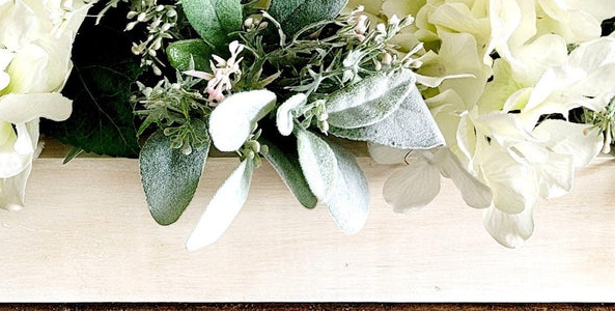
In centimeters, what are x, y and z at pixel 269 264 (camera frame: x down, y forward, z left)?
(7, 63, 2)

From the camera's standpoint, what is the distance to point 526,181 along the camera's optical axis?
528 mm

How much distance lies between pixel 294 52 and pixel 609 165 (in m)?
0.22

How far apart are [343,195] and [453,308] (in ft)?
0.50

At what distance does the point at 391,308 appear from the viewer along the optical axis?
0.64m

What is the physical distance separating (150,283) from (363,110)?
23 centimetres

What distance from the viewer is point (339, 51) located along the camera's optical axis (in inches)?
20.0

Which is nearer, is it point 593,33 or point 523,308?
point 593,33

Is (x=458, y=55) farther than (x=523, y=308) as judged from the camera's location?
No

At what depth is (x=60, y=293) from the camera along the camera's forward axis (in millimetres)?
644

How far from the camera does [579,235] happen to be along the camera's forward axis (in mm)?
613

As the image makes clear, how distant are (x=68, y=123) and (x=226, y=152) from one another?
0.10m

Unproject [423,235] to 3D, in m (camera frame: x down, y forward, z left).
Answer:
(0.05, 0.62, -0.08)

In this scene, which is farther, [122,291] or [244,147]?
[122,291]

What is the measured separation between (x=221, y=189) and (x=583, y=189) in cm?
23

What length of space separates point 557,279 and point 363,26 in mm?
243

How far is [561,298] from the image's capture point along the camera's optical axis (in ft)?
2.09

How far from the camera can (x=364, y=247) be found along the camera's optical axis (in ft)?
2.04

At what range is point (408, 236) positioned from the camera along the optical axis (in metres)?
0.62

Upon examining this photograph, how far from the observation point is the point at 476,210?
1.99 ft

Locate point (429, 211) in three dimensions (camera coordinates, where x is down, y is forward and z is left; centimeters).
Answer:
(4, 61, -8)
